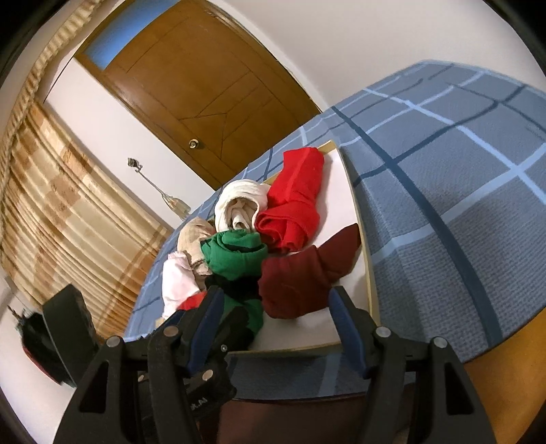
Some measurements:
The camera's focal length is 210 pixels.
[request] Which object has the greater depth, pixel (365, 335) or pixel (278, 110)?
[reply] Pixel (278, 110)
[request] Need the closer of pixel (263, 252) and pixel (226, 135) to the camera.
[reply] Pixel (263, 252)
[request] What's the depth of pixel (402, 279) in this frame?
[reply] Approx. 11.8 cm
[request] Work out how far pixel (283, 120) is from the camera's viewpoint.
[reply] Approx. 124.4 cm
